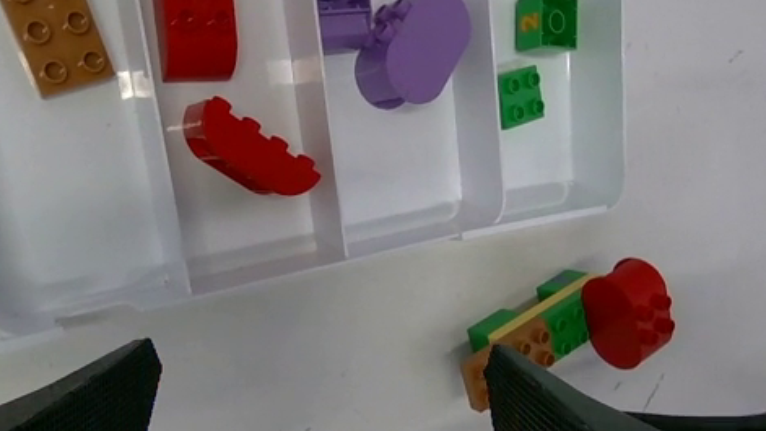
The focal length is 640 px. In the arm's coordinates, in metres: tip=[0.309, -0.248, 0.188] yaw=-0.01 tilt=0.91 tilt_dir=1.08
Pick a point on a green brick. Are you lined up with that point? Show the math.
Green brick: at (547, 17)
Spot straight below the gripper: (149, 280)
Gap right in the picture: about 0.226 m
Gap up in the picture: about 0.147 m
Picture right, in the arm's axes = (cos(yaw), sin(yaw)) = (cos(-0.01), sin(-0.01)) = (1.000, -0.010)
Picture up, in the arm's axes = (-sin(yaw), cos(yaw)) = (0.010, 1.000)
Move = gap right * picture right + gap up * picture up = 0.226 * (1.000, -0.010) + 0.147 * (0.010, 1.000) = (0.227, 0.145) m
Goal = tip + move = (0.309, -0.248) + (0.227, 0.145) = (0.536, -0.103) m
Length of the move = sqrt(0.227^2 + 0.145^2) = 0.269 m
Lined up (within 0.02 m)? 0.269 >= 0.02, so no
